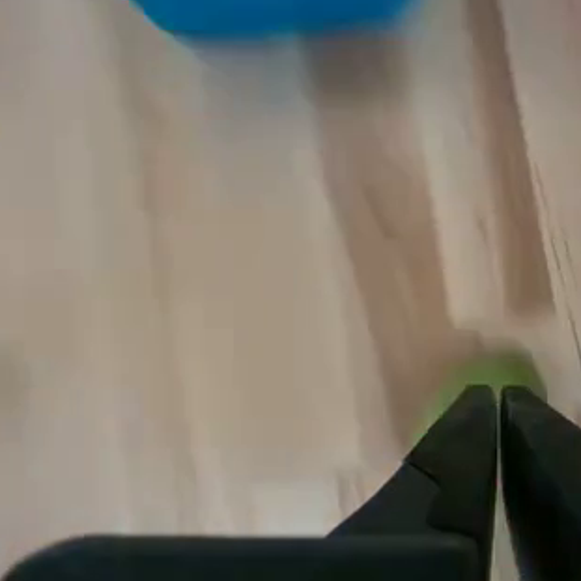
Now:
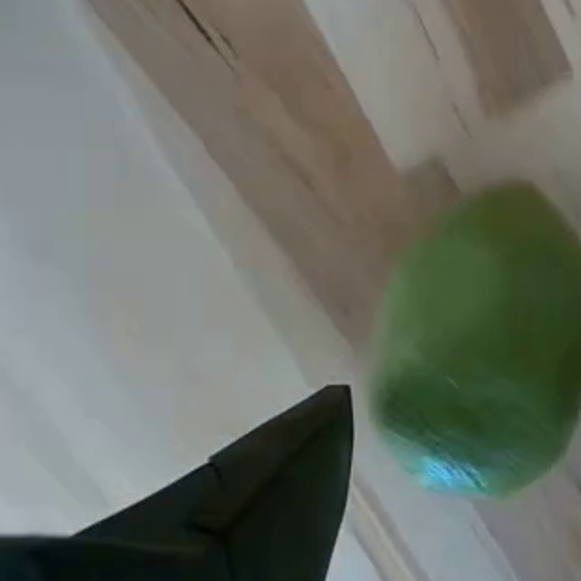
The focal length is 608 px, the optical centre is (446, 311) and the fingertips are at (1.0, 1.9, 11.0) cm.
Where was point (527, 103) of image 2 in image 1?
[531, 319]
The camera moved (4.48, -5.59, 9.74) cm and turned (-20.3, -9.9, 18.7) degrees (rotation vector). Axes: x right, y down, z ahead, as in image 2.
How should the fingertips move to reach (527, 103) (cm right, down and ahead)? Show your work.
Match in image 1: (531, 319)
Lens distortion: small
With the camera's turn undone = (531, 319) rotated by (20.3, 9.9, -18.7) degrees = (611, 44)
Parallax in x = 611 - 527 = 84 px
Pixels from centre = 611 - 446 = 165 px
Depth = (focal length * move right - pixels from centre * move ahead) / parallax = (608 * 4.48 - 165 * 9.74) / 84 = (2723.84 - 1607.1) / 84 = 1116.74 / 84 = 13.3 cm
Right of the camera = (x - centre x) * depth / focal length = (527 - 446) * 13.3 / 608 = 1.8 cm
Down from the camera = (y - centre y) * depth / focal length = (103 - 311) * 13.3 / 608 = -4.5 cm
From the fingertips = (right, down, depth) - fingertips = (1.8, -4.5, 13.3) - (1.0, 1.9, 11.0) = (0.8, -6.4, 2.3) cm
Would the fingertips close on that exact spot? no
